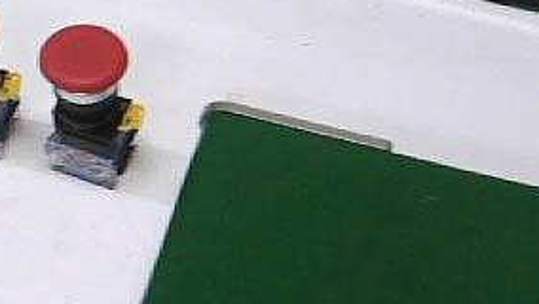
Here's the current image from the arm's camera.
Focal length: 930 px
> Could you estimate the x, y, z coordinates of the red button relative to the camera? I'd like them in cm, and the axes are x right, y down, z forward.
(-6.3, -4.3, 39.9)
